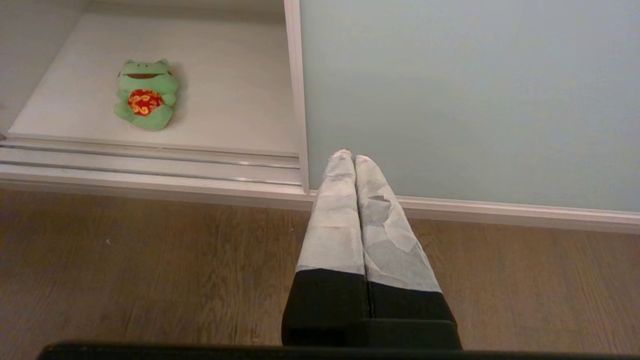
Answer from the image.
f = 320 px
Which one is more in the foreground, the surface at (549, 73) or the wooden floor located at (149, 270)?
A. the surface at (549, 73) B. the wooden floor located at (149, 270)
A
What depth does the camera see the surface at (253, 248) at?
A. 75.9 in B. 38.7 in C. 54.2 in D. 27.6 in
D
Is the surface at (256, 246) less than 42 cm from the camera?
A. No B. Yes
A
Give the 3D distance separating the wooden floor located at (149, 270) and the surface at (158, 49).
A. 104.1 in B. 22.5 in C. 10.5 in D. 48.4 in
B
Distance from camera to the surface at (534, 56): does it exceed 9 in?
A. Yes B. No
A
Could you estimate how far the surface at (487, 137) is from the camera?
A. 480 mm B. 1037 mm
A
